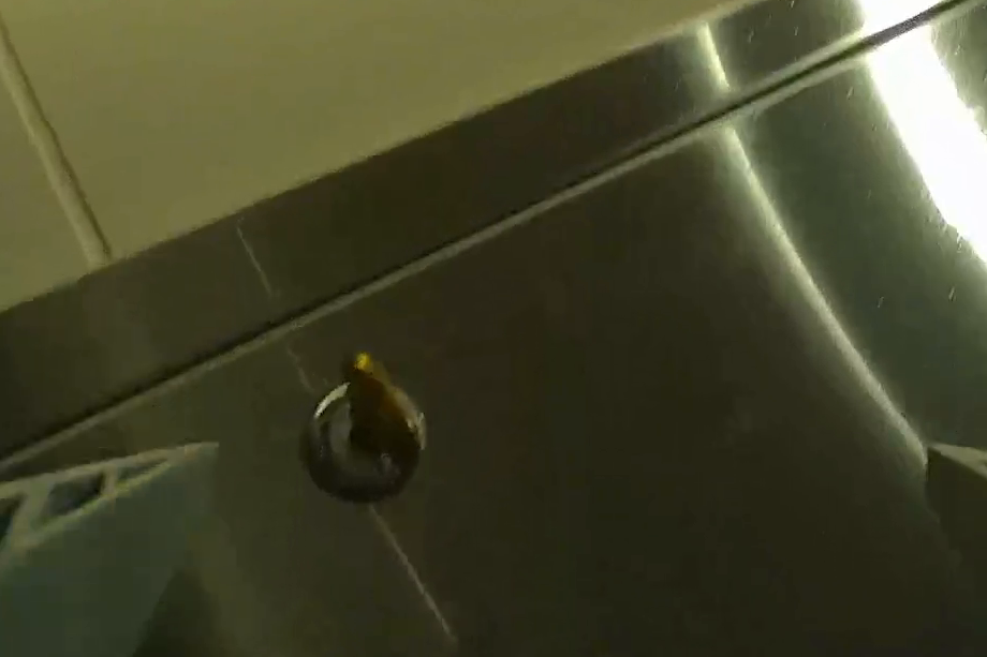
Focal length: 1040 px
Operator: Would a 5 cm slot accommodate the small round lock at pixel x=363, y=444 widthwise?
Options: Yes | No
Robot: Yes
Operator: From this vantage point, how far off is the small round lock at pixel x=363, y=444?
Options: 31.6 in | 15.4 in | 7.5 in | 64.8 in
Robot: 7.5 in
